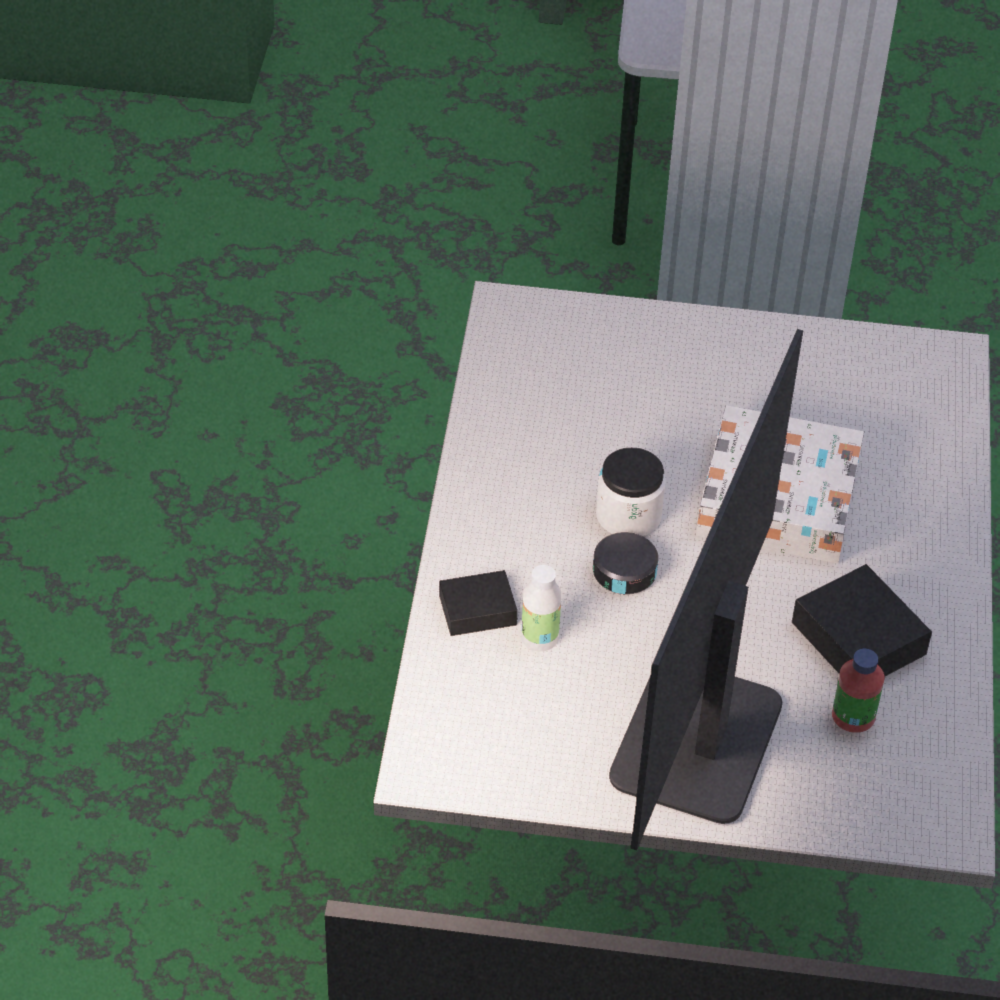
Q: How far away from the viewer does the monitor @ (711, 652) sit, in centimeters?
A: 292 cm
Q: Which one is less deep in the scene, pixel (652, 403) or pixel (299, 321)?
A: pixel (652, 403)
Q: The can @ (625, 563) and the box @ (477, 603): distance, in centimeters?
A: 20 cm
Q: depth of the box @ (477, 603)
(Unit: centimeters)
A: 319 cm
